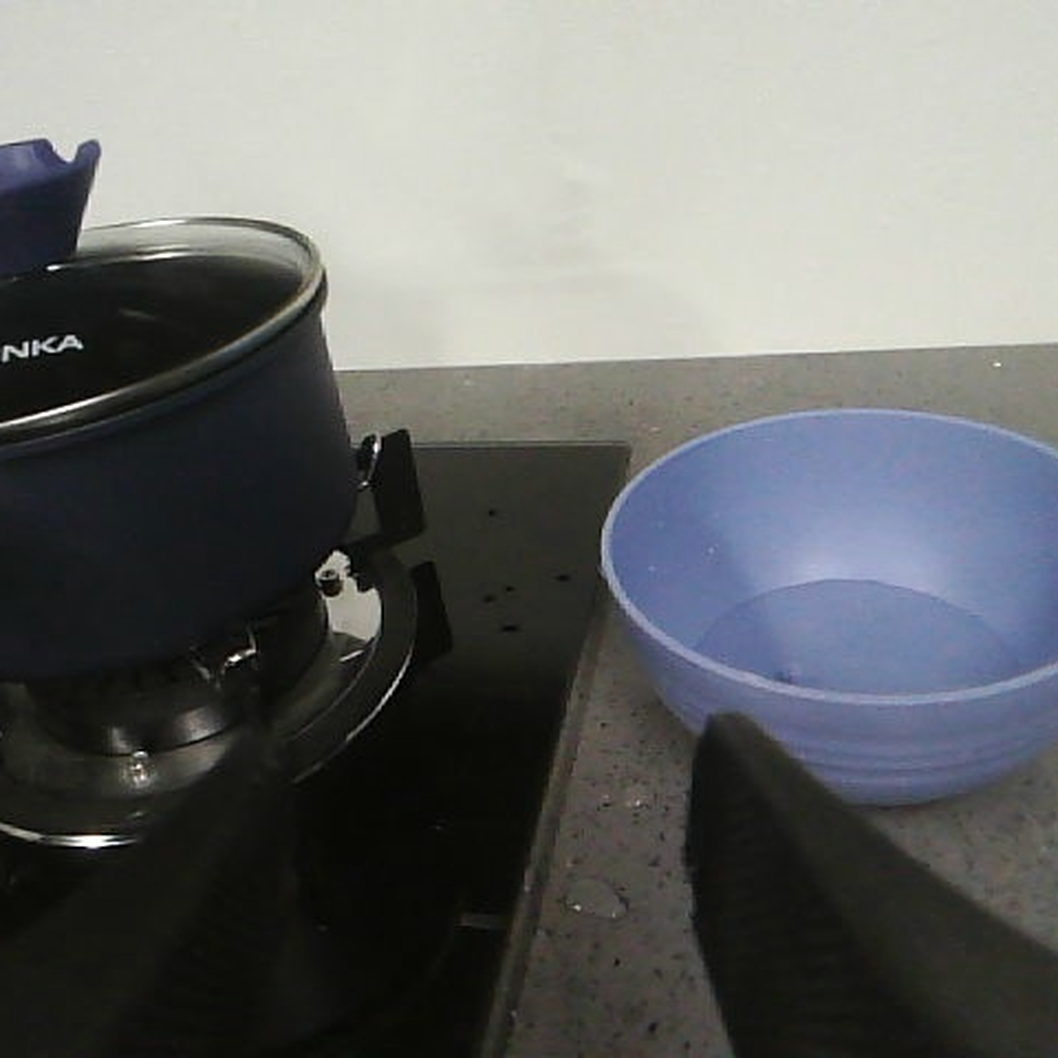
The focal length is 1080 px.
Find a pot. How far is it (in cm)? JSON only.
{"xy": [76, 446], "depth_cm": 27.8}
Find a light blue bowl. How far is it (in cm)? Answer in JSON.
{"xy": [913, 589], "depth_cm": 38.0}
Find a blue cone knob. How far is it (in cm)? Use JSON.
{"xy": [7, 203], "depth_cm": 30.9}
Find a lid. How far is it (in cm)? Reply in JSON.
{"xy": [31, 375], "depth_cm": 28.5}
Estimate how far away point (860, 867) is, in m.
0.08
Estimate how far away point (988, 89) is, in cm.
50.9
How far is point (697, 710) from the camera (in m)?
0.29
